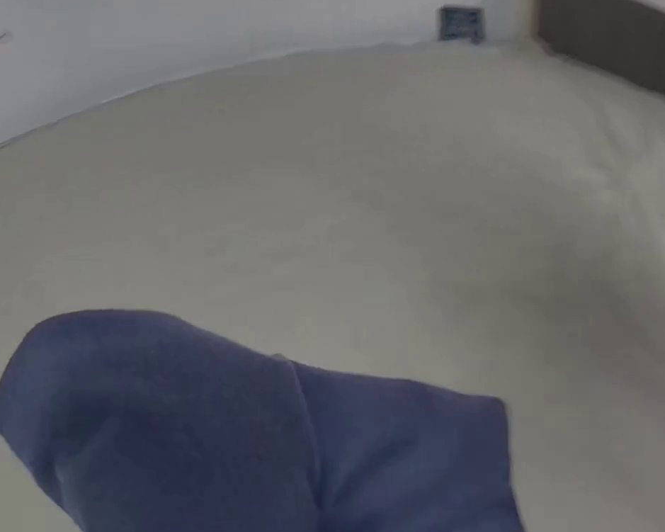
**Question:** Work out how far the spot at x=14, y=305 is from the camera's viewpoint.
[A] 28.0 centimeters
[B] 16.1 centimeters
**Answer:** A

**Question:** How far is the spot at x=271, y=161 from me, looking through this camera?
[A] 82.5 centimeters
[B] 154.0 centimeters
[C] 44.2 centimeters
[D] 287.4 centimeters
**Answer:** C

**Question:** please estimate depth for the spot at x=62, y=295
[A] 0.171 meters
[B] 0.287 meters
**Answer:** B

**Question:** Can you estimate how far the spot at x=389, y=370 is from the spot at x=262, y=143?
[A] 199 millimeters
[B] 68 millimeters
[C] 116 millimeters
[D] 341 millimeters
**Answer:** D

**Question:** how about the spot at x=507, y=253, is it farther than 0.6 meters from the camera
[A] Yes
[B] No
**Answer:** B

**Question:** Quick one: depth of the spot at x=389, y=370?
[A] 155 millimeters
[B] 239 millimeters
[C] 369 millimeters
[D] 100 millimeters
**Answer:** B

